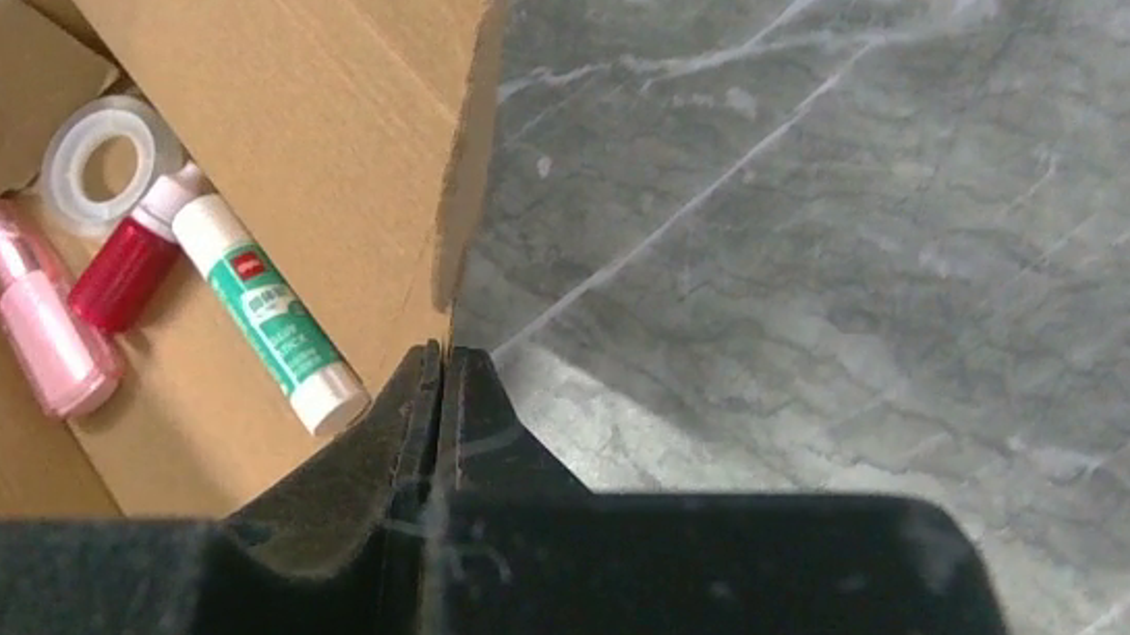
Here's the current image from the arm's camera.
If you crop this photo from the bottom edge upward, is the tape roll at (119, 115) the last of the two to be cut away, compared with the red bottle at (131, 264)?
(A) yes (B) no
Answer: A
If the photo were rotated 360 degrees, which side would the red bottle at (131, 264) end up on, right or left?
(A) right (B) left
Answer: B
